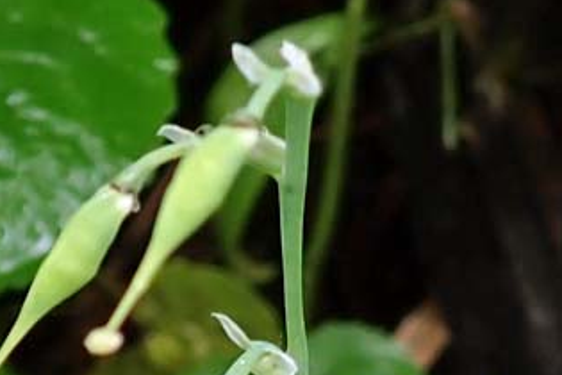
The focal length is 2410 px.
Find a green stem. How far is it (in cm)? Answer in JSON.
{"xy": [448, 84], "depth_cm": 24.7}
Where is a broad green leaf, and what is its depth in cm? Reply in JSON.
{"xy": [172, 352], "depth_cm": 24.5}
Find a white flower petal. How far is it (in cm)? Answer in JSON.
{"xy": [300, 70], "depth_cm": 14.2}
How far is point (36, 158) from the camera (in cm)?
21.0
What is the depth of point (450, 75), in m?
0.247
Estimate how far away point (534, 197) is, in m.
0.247
